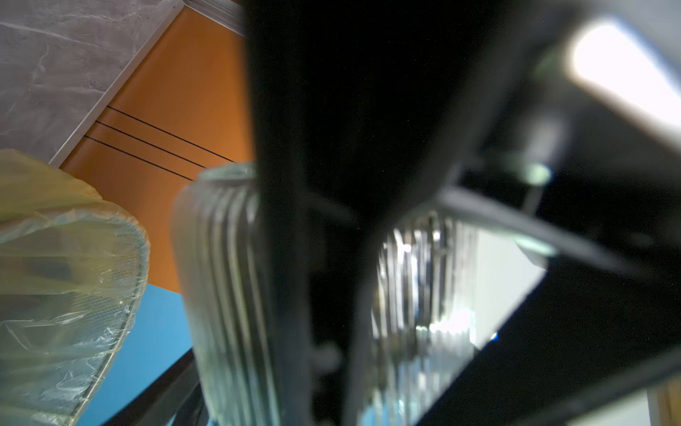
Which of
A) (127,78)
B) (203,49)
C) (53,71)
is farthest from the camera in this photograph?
(203,49)

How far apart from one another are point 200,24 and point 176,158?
0.350 metres

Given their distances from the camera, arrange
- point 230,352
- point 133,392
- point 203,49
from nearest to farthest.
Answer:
point 230,352 → point 133,392 → point 203,49

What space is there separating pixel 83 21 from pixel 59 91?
4.41 inches

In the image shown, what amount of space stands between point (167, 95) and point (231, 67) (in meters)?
0.163

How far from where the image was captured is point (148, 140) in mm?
509

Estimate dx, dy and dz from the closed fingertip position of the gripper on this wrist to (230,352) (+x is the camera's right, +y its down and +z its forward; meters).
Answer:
(-0.023, -0.021, -0.043)

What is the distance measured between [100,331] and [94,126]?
0.427 meters

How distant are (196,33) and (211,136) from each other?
10.65 inches

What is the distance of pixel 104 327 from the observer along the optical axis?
0.264 metres

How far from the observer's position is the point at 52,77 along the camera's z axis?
365 millimetres

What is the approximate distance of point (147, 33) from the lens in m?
0.505

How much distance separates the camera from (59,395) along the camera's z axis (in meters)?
0.236

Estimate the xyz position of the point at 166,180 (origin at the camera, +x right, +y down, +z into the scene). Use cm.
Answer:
(-34.9, -5.3, 49.9)

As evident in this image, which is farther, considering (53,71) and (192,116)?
(192,116)

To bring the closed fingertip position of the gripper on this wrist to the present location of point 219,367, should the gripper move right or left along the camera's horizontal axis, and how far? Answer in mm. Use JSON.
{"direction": "left", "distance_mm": 27}

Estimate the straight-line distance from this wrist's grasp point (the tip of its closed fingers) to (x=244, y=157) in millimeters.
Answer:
533

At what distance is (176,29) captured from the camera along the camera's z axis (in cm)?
58.7

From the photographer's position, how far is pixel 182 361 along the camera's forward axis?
0.077 metres

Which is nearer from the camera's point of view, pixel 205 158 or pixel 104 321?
pixel 104 321

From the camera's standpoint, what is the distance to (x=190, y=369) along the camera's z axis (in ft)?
0.246

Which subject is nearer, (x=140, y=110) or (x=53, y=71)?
(x=53, y=71)

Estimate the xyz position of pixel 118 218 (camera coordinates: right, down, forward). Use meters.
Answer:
(-0.173, 0.008, 0.192)

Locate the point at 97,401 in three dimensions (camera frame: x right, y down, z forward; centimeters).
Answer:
(-38.9, 29.7, 39.3)

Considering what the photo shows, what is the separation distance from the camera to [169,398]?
0.067 metres

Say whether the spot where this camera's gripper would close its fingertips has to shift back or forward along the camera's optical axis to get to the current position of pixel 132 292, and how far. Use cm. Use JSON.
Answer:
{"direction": "forward", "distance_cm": 17.4}

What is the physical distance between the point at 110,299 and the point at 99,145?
1.250 ft
